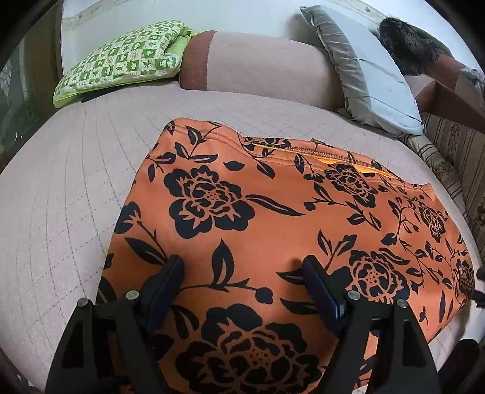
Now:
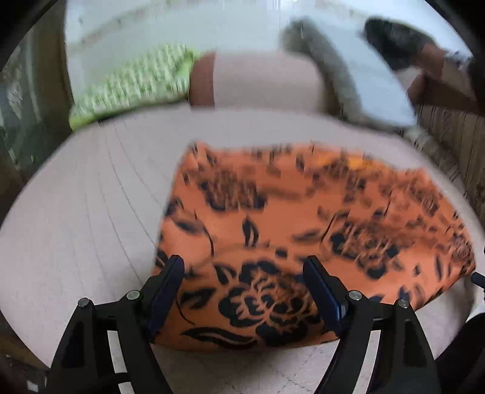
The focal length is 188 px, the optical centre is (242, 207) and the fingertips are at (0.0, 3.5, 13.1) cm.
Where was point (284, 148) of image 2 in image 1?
[281, 142]
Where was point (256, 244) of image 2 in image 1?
[228, 284]
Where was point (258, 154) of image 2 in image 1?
[250, 146]
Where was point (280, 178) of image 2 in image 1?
[273, 182]
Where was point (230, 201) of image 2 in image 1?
[202, 214]
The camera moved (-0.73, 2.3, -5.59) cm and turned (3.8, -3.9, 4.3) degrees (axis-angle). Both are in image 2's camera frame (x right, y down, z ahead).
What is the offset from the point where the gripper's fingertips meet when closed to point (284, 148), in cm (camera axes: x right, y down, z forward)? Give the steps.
Same point in image 1: (281, 142)
Lens distortion: small
Corrected for the turn = (281, 142) rotated by (-3.8, 3.9, -4.3) degrees = (289, 152)
Parallax in x = 289 - 284 = 5 px, too small to triangulate
Depth by eye ≈ 30.1 cm
Right of the camera ≈ 7.1 cm
Down from the camera ≈ -9.9 cm
From the fingertips = (right, down, depth) - fingertips = (7.1, -9.9, 30.1) - (0.0, 3.5, 13.1) = (7.1, -13.4, 17.0) cm
Would the fingertips close on that exact spot? no
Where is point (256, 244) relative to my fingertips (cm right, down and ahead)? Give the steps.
Same point in image 1: (228, 284)
Lens distortion: small
Corrected for the turn = (228, 284) rotated by (-3.8, 3.9, -4.3) degrees = (247, 299)
Parallax in y = 299 - 244 = 55 px
Pixels from centre = 299 - 207 = 92 px
Depth = (focal length * move down - pixels from centre * move ahead) / parallax = (188 * 2.3 - 92 * (-5.59)) / 55 = (432.4 - (-514.28)) / 55 = 946.68 / 55 = 17.2 cm
Right of the camera = (x - centre x) * depth / focal length = (256 - 242) * 17.2 / 188 = 1.3 cm
Down from the camera = (y - centre y) * depth / focal length = (244 - 207) * 17.2 / 188 = 3.4 cm
From the fingertips = (right, down, depth) - fingertips = (1.3, 3.4, 17.2) - (0.0, 3.5, 13.1) = (1.3, -0.1, 4.1) cm
Would the fingertips close on that exact spot? no
